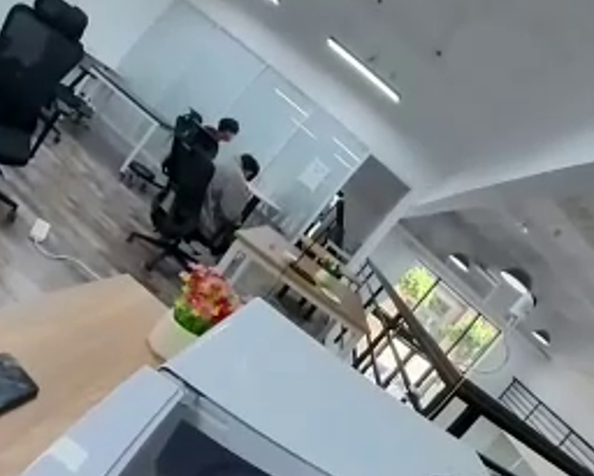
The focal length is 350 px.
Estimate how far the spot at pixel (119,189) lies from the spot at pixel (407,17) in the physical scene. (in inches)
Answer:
Roughly 153.1 inches.
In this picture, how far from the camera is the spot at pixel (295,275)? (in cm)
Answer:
214.8 centimetres.
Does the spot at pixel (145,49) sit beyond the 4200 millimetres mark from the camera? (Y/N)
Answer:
Y
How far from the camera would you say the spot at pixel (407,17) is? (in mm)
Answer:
It's 4098 millimetres away.
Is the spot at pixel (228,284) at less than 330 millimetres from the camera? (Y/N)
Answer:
N
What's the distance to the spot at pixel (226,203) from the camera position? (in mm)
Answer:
Depth: 2689 millimetres.
